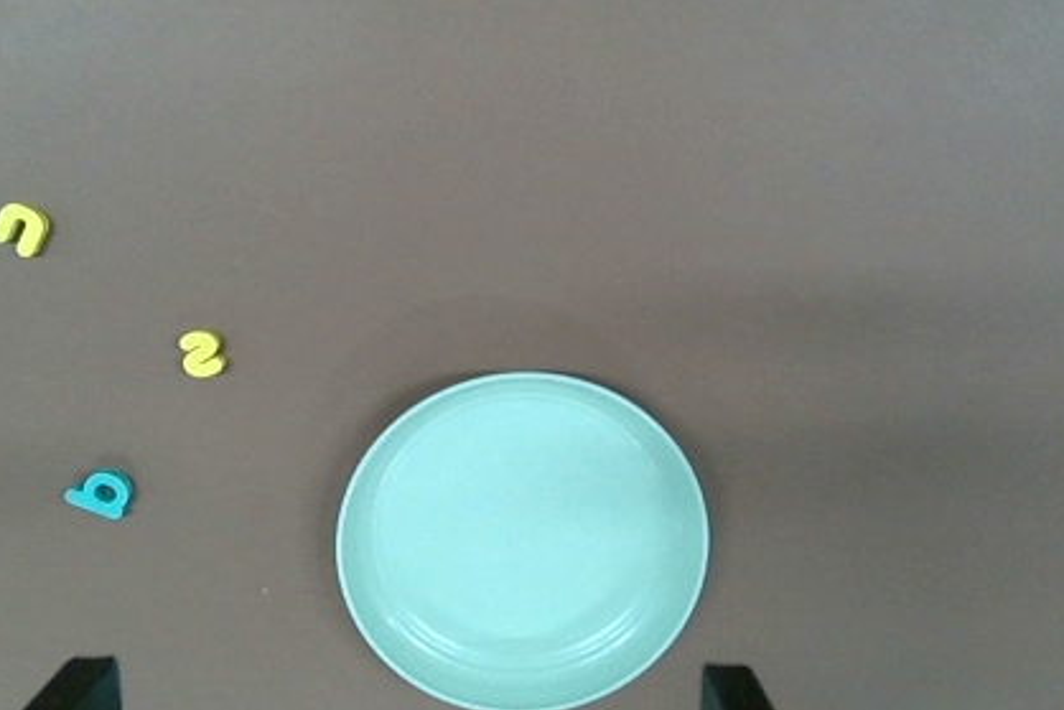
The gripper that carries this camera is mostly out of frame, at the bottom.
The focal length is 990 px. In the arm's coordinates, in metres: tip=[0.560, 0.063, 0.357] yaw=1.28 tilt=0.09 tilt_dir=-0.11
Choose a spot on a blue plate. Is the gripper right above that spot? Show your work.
Blue plate: pixel (520, 525)
Going straight down, the gripper lands at: (446, 301)
Offset right in the image ≈ 0.039 m
Offset up in the image ≈ -0.126 m
Image right, in the arm's axes = (cos(yaw), sin(yaw)) = (cos(1.28), sin(1.28)) = (0.287, 0.958)
Image up, in the arm's axes = (-sin(yaw), cos(yaw)) = (-0.958, 0.287)
Move = offset right × image right + offset up × image up = 0.039 × (0.287, 0.958) + (-0.126) × (-0.958, 0.287) = (0.132, 0.001) m
New position = tip + move = (0.560, 0.063) + (0.132, 0.001) = (0.692, 0.064) m
Length of the move = √(0.132² + 0.001²) = 0.132 m
Lined up (within 0.02 m)? 0.132 ≥ 0.02, so no
